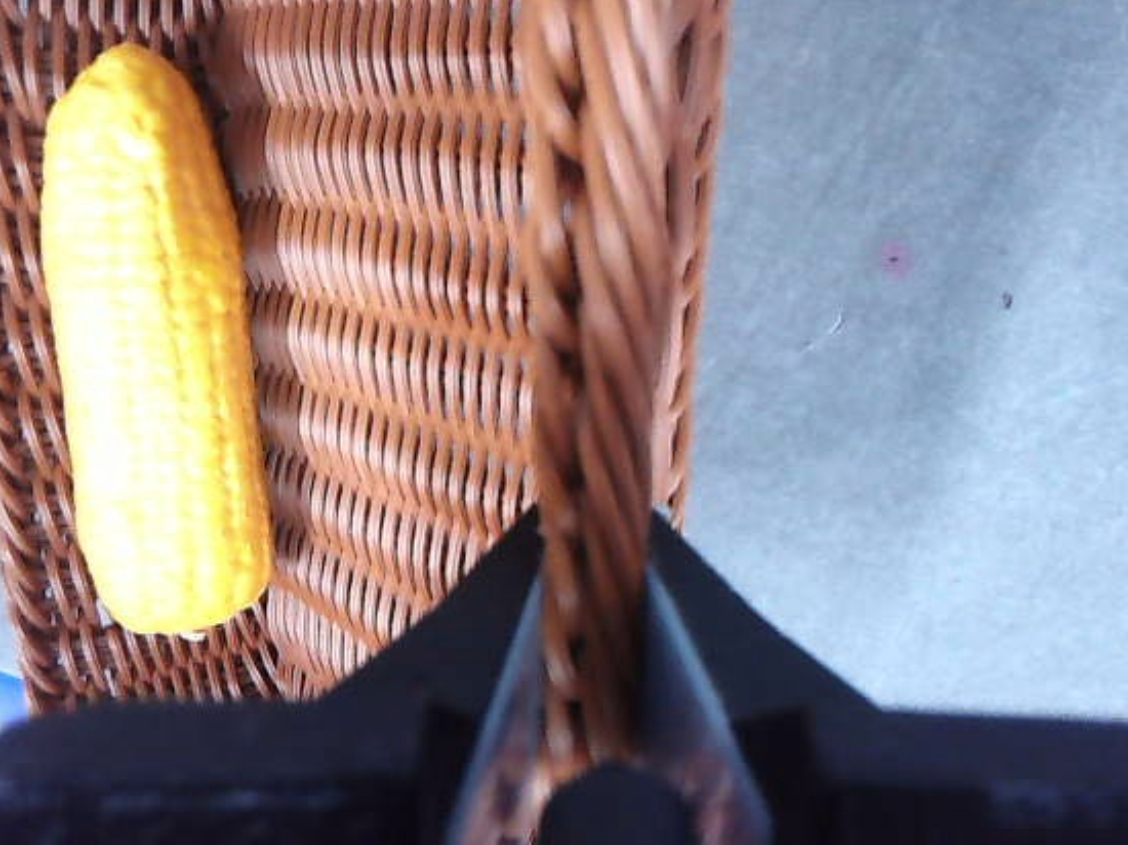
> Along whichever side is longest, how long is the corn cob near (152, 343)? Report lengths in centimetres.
I'd put the corn cob near (152, 343) at 14.1 cm.
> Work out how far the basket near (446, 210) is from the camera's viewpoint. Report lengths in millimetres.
It's roughly 189 mm from the lens.
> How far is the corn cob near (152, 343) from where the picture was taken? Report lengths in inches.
Depth: 8.4 in.
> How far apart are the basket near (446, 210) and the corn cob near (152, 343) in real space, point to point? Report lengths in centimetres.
My estimate is 7.9 cm.
